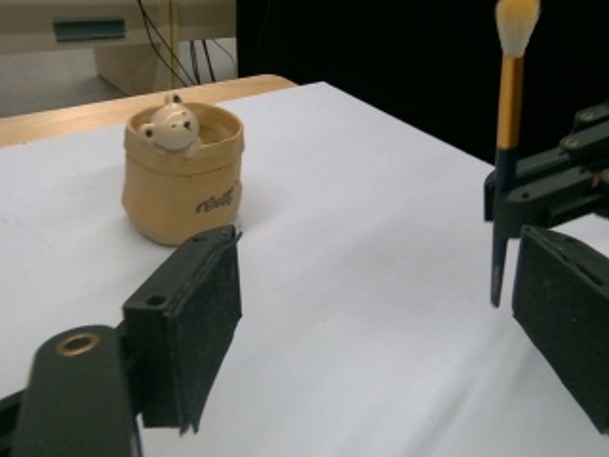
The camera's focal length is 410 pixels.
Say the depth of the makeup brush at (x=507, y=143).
The depth of the makeup brush at (x=507, y=143) is 16.6 cm.
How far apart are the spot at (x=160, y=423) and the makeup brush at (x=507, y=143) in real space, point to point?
A straight line from the spot at (x=160, y=423) to the makeup brush at (x=507, y=143) would be 16.0 cm long.
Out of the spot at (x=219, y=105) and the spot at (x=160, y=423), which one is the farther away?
As for the spot at (x=219, y=105) and the spot at (x=160, y=423), the farther away is the spot at (x=219, y=105).
